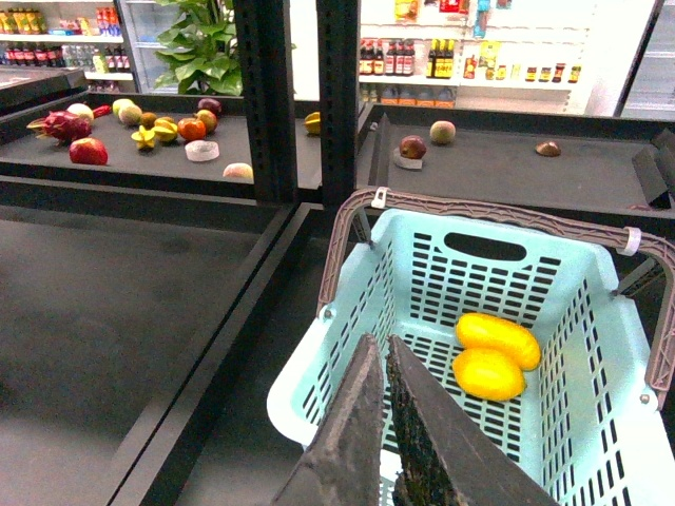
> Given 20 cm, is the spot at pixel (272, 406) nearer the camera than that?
Nope.
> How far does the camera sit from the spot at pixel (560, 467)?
~41.5 cm.
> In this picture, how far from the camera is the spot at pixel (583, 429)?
~39.4 cm.
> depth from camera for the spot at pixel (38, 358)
~62.2 cm.
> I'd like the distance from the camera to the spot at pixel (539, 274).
~55.9 cm.
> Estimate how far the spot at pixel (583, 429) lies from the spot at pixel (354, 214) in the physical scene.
~29.7 cm.
